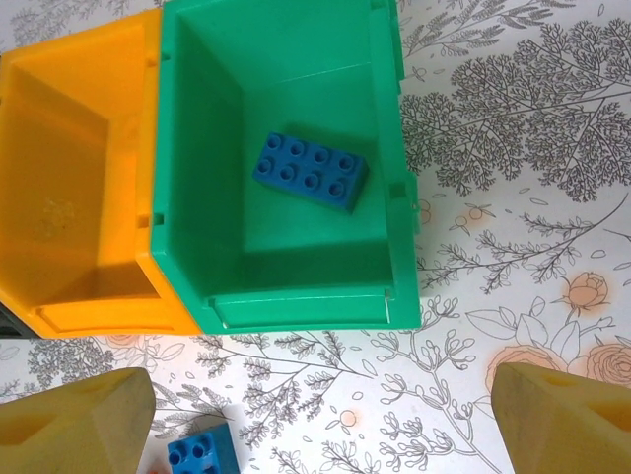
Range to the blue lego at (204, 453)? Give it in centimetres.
The depth is 21.5 cm.

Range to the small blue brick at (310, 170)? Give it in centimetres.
The depth is 22.7 cm.

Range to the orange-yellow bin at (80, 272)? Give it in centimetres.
The depth is 26.9 cm.

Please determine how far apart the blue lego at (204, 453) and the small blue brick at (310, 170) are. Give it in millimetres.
Straight line: 172 mm.

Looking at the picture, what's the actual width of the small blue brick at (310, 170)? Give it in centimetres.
About 3.1 cm.

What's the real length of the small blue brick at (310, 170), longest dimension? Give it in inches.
Around 2.6 in long.

